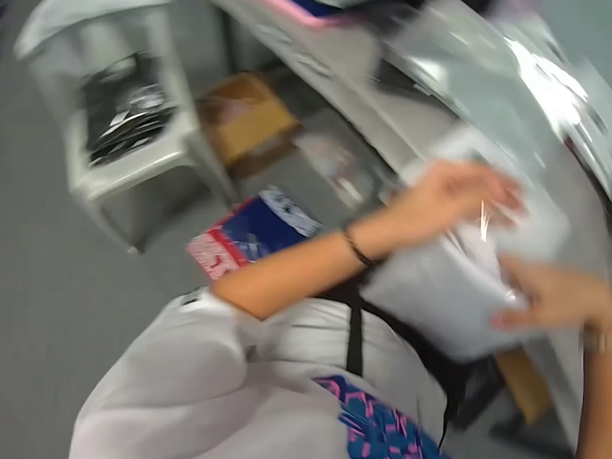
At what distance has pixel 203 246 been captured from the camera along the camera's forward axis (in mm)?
1010

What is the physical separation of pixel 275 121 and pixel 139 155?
1.605 feet

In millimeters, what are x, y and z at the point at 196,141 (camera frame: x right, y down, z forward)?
(-265, -214, 727)

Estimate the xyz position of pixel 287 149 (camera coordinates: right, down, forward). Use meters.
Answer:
(-0.066, -0.284, 1.111)

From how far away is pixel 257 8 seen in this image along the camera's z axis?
1.857 feet

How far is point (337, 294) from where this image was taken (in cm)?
48.4

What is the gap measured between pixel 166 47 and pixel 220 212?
59.9cm

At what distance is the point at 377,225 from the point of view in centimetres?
27.2

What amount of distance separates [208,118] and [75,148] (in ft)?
1.54

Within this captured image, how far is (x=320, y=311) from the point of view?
1.535 ft

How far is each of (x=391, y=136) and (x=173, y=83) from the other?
2.029ft

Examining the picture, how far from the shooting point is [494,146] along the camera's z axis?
432 millimetres

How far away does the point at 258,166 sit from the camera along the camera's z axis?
108.8cm

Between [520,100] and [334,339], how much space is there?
0.53 m

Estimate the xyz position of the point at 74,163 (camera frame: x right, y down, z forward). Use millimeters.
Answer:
(-598, -173, 658)

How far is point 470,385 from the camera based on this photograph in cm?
81.4

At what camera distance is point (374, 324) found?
0.46 metres

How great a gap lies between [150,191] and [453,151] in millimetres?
965
